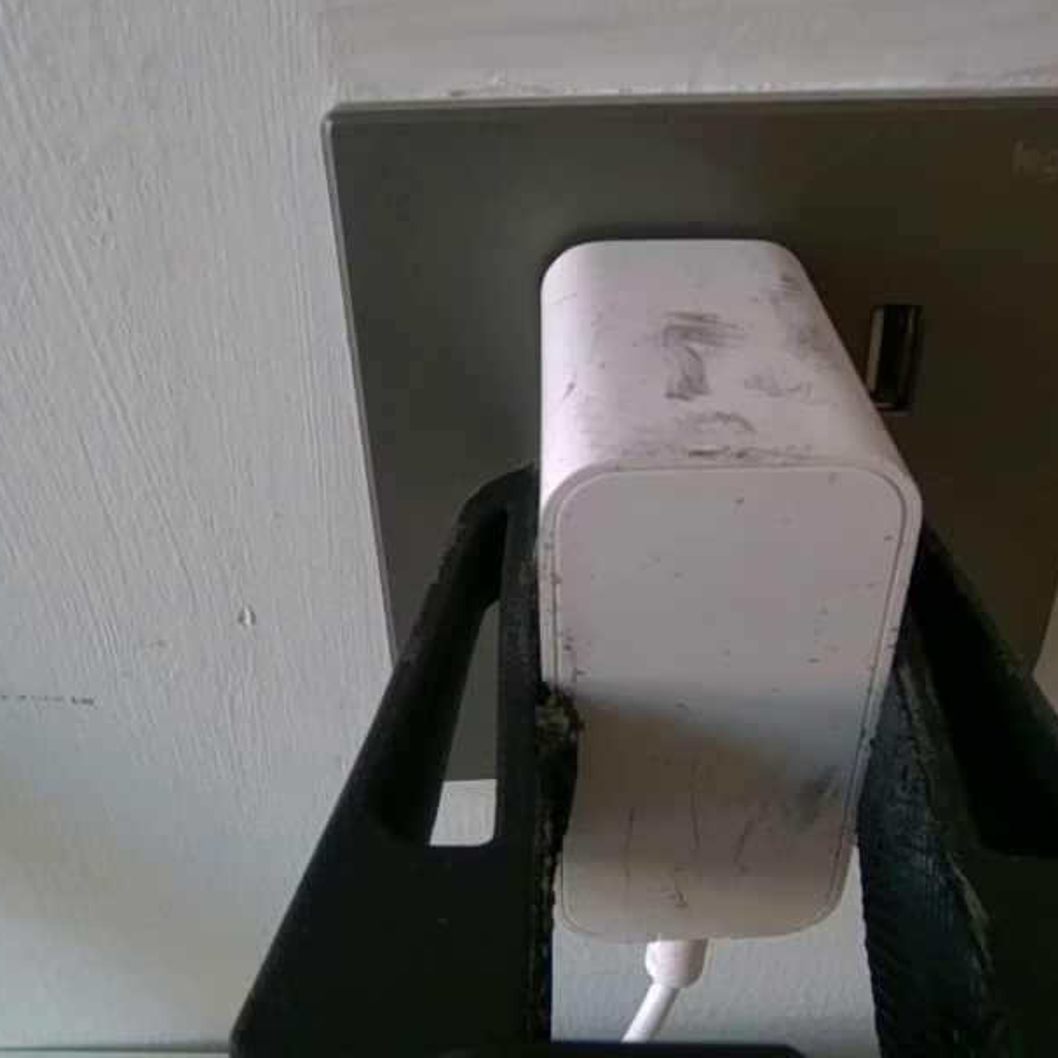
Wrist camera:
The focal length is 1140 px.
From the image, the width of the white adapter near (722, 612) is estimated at 3.0 centimetres.
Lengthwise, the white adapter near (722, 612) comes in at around 7.1 centimetres.
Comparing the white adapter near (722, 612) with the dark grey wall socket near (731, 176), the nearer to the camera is the white adapter.
